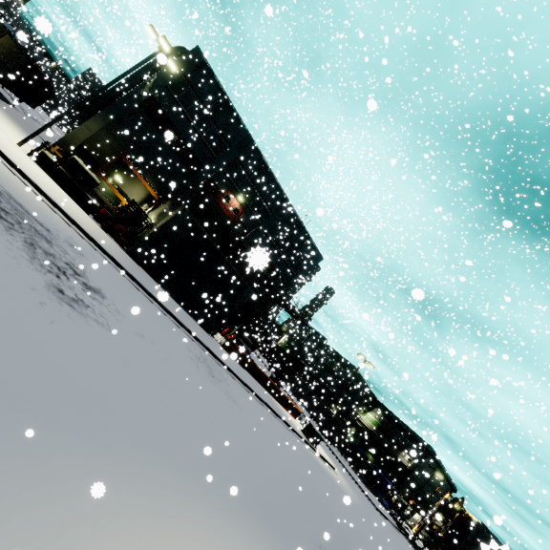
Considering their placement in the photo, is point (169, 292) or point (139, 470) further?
point (169, 292)

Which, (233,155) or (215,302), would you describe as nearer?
(215,302)

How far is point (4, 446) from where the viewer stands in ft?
12.3

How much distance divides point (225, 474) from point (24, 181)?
546 inches

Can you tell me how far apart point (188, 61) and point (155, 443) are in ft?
93.4

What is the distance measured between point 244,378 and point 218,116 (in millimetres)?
22899

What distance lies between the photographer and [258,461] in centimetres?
1211

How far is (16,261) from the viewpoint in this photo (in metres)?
7.32

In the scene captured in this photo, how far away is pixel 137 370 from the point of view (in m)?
8.72

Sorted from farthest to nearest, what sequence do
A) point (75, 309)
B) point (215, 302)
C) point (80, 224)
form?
point (215, 302) → point (80, 224) → point (75, 309)

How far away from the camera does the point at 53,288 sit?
794cm

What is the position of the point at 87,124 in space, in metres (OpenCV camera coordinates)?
(-14.62, -11.72, 22.92)

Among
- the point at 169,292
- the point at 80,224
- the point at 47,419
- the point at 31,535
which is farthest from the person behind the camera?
the point at 169,292

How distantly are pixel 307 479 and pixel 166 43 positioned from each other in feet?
83.7

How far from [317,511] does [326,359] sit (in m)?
67.9

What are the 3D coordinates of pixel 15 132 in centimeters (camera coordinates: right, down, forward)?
(-1594, -879, 1801)

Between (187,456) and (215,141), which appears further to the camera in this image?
(215,141)

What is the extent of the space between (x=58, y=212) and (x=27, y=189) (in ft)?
10.7

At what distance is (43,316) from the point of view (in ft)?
21.5

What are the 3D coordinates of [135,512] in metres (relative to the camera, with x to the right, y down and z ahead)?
(-2.17, 3.66, 4.82)

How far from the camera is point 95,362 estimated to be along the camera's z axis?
7.03 meters

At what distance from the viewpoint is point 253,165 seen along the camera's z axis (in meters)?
30.3

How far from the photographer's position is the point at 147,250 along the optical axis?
66.7ft
